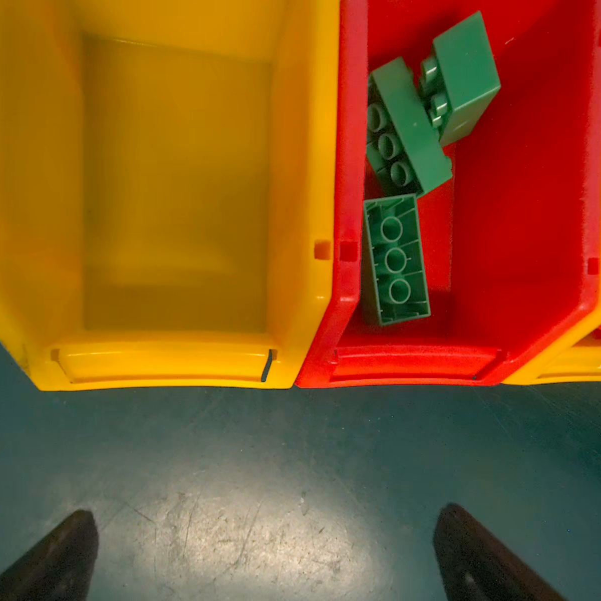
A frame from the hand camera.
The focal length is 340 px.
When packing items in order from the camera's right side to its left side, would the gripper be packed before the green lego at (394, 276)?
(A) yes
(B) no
B
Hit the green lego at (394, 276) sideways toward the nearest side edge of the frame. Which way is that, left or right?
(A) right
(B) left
A
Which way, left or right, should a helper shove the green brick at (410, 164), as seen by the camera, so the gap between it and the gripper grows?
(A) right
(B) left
A
